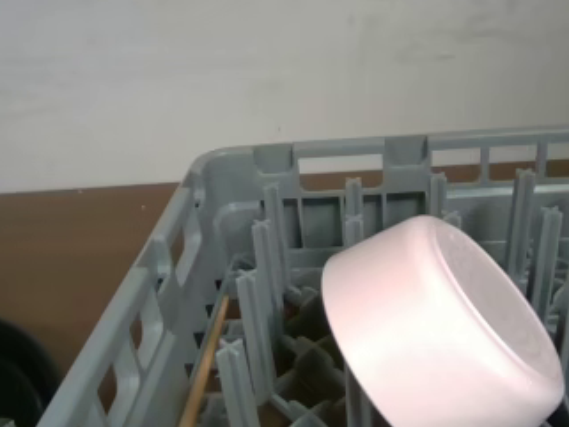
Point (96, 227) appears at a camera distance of 23 inches.
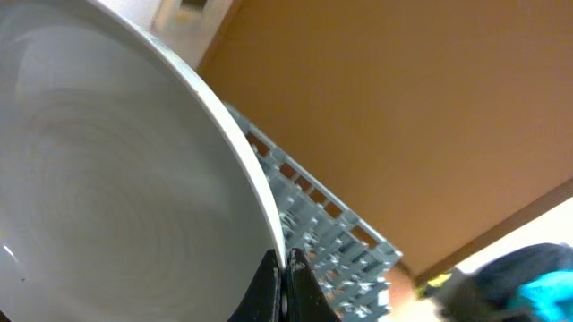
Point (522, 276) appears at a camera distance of 67 inches.
